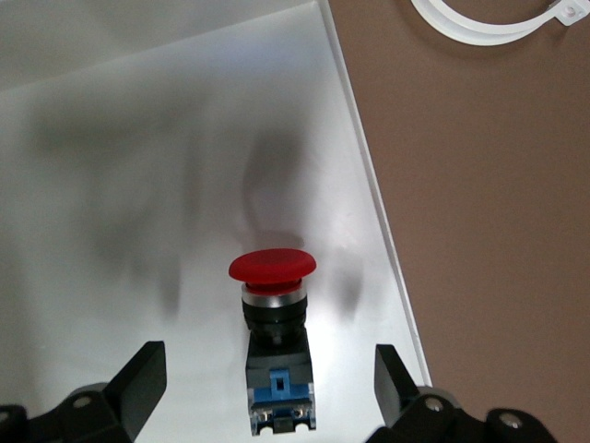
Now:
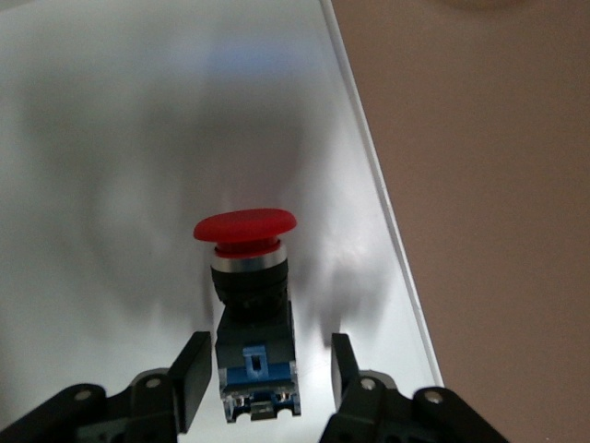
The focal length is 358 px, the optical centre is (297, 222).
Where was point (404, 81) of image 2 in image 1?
[401, 115]
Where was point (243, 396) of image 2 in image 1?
[267, 412]
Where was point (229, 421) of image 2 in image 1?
[253, 434]
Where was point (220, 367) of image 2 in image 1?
[249, 387]
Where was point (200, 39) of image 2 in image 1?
[229, 97]
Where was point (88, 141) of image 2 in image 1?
[128, 185]
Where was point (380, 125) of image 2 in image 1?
[379, 154]
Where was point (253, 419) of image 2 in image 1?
[275, 432]
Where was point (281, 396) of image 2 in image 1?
[299, 412]
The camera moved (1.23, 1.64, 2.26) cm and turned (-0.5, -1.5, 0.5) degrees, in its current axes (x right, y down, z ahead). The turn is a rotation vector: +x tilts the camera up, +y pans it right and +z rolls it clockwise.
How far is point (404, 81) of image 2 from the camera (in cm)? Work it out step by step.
Same point in image 1: (401, 115)
Lens distortion: small
With the camera's turn undone = (401, 115) rotated by (0.5, 1.5, -0.5) degrees = (411, 110)
Shift in y = 110 - 81 = 29 px
Pixels from centre = 110 - 222 = -112 px
Depth = (focal length · move down - pixels from centre · move ahead) / shift = (358 · 1.64 - (-112) · 2.26) / 29 = (587.12 - (-253.12)) / 29 = 840.24 / 29 = 29.0 cm
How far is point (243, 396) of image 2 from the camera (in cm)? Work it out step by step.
Same point in image 1: (267, 412)
Lens distortion: small
With the camera's turn undone = (267, 412) rotated by (0.5, 1.5, -0.5) degrees = (278, 408)
Shift in x = 278 - 243 = 35 px
Pixels from centre = 278 - 297 = -19 px
Depth = (focal length · move right - pixels from centre · move ahead) / shift = (358 · 1.23 - (-19) · 2.26) / 35 = (440.34 - (-42.94)) / 35 = 483.28 / 35 = 13.8 cm
